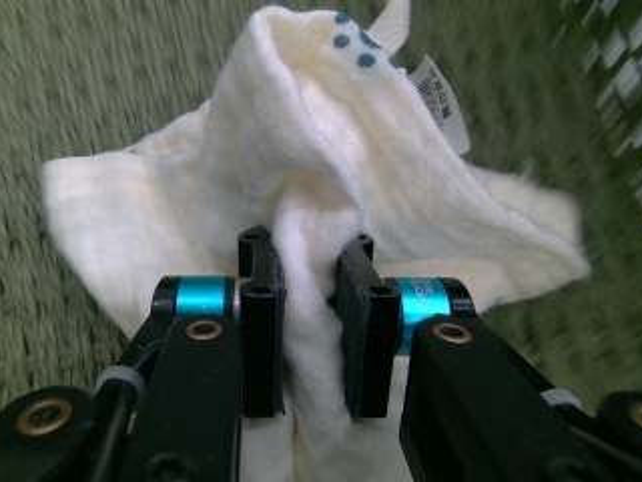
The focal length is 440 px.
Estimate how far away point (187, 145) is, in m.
0.145
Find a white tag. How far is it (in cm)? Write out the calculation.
Position in the image: (428, 79)
Edges: (420, 65), (468, 146)
Apparent size = sqrt((468 - 420)**2 + (146 - 65)**2) = 94 px
True size ~ 3.4 cm
Depth = focal length * true size / apparent size = 440 * 3.4 / 94 = 15.9 cm
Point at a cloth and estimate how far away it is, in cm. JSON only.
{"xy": [309, 155], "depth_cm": 9.8}
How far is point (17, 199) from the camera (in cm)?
15.4
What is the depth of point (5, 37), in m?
0.164
